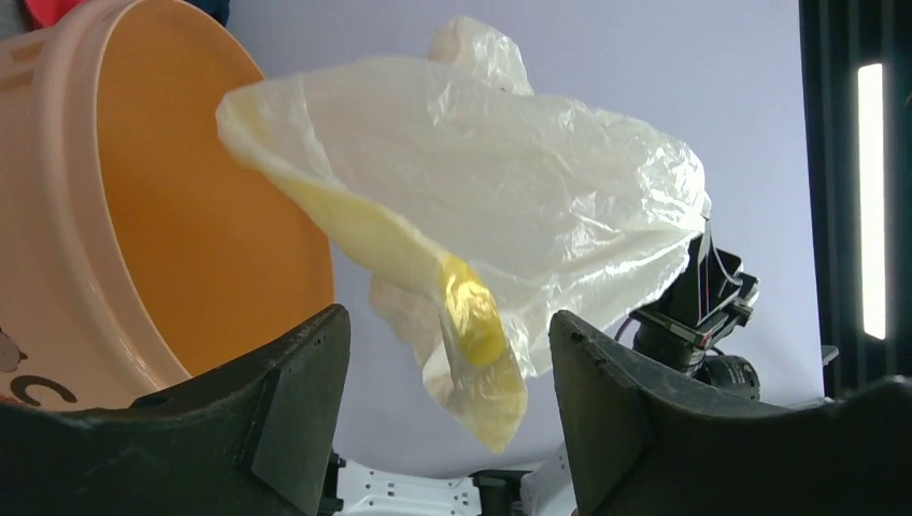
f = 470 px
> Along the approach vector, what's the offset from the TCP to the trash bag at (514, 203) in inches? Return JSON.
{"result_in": 3.2}
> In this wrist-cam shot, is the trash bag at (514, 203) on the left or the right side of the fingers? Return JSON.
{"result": "right"}
